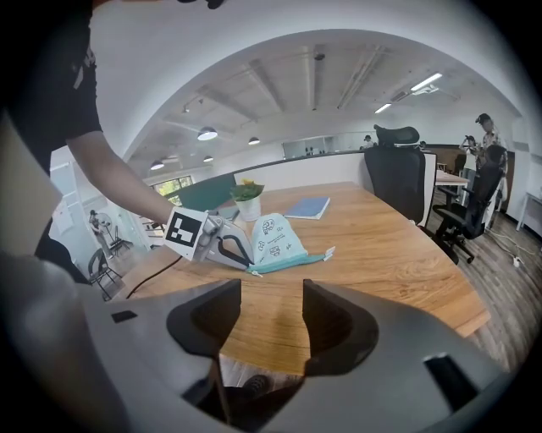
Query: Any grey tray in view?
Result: Nope.
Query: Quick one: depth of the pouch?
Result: 0.32 m.
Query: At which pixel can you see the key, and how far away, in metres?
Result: This photo doesn't show any key.
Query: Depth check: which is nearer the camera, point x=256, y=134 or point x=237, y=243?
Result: Point x=237, y=243.
